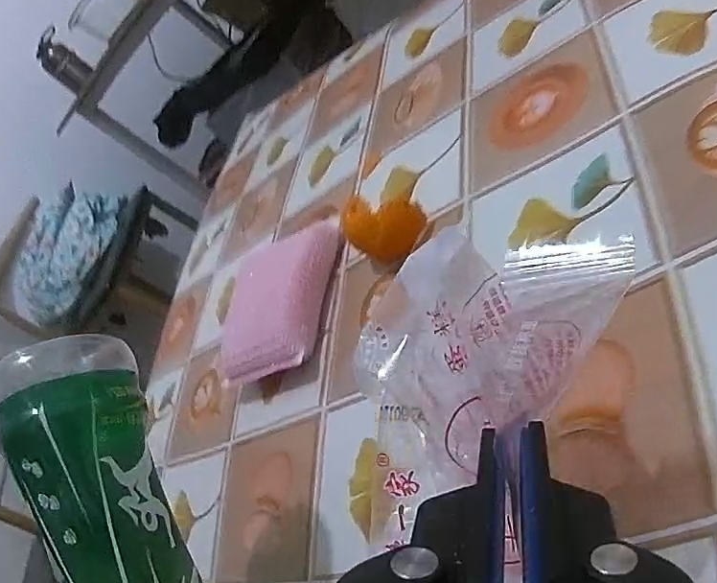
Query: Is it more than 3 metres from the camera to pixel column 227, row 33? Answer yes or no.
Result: no
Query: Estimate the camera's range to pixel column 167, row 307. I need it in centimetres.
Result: Pixel column 167, row 307 sits about 159.7 centimetres away.
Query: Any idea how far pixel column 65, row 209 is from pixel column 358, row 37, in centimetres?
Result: Roughly 100.1 centimetres in a straight line.
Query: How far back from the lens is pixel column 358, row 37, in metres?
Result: Somewhere near 1.331 metres.
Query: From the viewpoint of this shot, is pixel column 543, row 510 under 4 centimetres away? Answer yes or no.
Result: no
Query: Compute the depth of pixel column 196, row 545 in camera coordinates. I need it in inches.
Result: It's 14.2 inches away.
